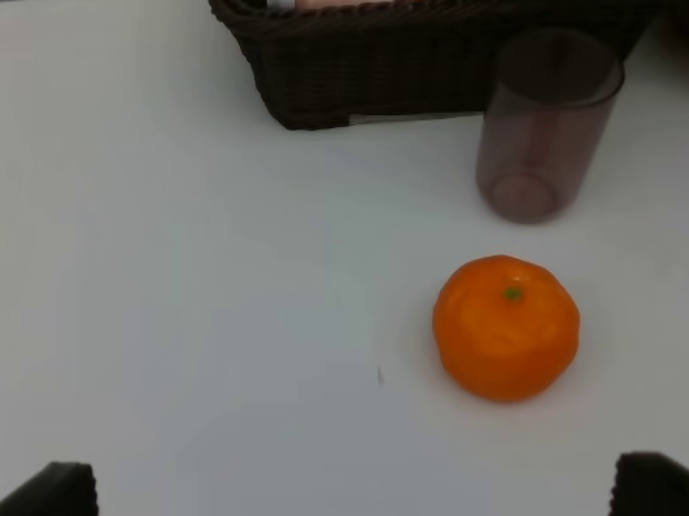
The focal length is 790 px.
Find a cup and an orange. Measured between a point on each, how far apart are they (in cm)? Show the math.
Cup: pixel (545, 123), depth ≈ 42.9 cm
Orange: pixel (506, 327), depth ≈ 39.2 cm
Gap in the image plane ≈ 11.2 cm
Depth gap = 42.9 − 39.2 = 3.7 cm
Straight-line distance = √(gap in the image plane² + depth gap²) = √(11.2² + 3.7²) = 11.8 cm
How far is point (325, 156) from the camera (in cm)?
53.5
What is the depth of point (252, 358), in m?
0.444
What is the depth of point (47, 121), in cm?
55.8
